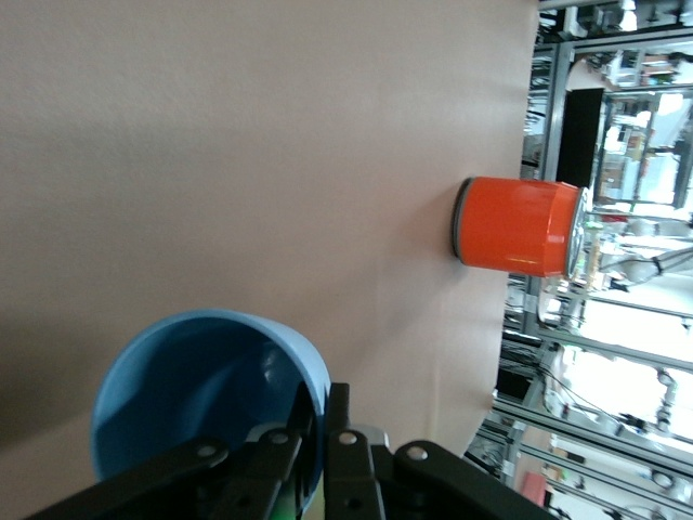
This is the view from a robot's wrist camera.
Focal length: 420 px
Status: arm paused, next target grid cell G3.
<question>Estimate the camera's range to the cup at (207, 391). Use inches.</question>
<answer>7.5</answer>
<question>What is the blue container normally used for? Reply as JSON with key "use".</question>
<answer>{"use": "holding drinks"}</answer>
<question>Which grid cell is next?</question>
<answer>Grid cell G3</answer>
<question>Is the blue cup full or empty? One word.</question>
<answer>Empty</answer>
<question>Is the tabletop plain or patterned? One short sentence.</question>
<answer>The tabletop is plain.</answer>
